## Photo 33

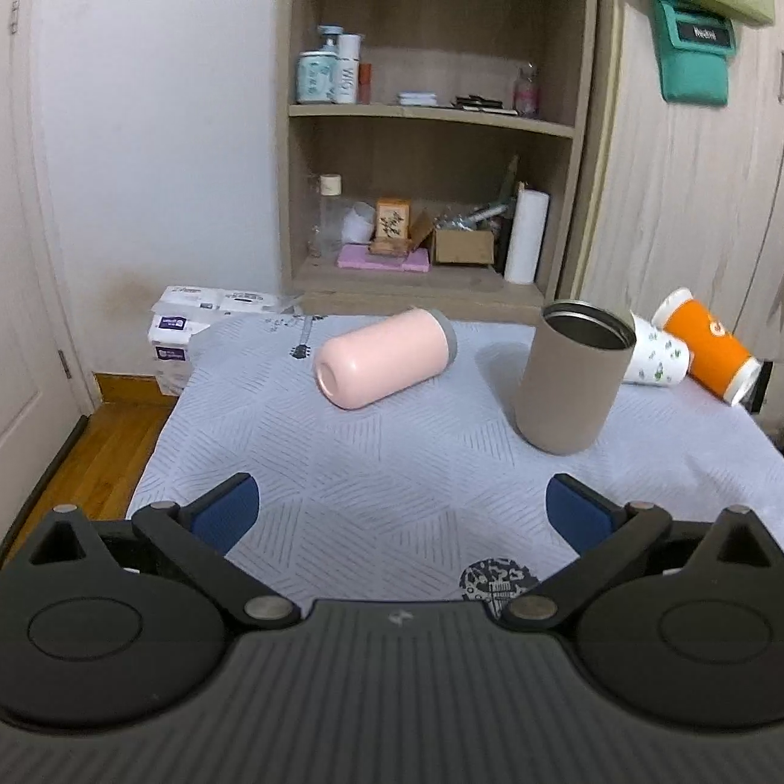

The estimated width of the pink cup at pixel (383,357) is 5.9 cm.
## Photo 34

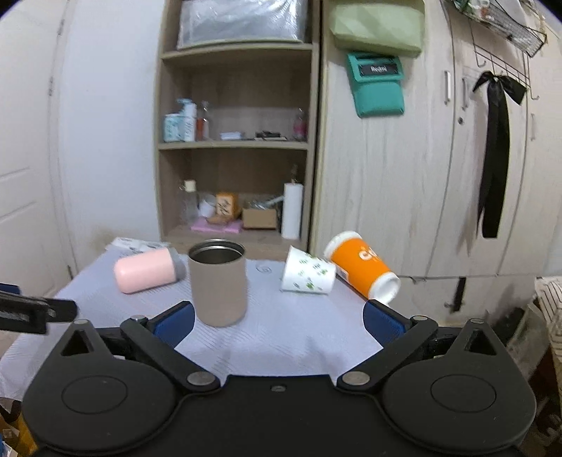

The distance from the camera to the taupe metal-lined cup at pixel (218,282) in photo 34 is 30.6 cm.
